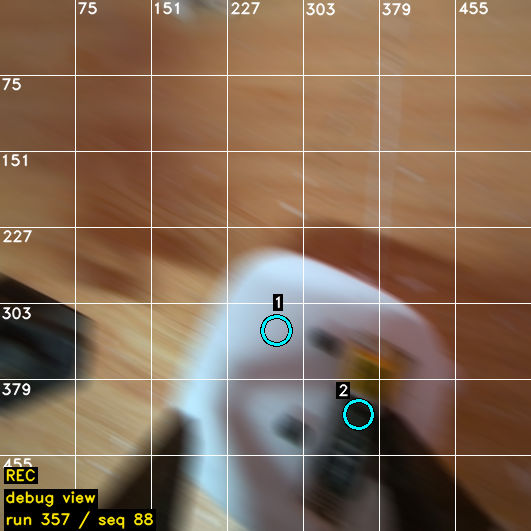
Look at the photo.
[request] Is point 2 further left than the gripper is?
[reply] no
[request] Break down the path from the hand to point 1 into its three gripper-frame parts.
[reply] left 0.005 metres; up 0.018 metres; forward 0.024 metres
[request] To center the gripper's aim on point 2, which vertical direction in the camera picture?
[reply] up
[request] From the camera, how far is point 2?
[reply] roughly 0.088 metres
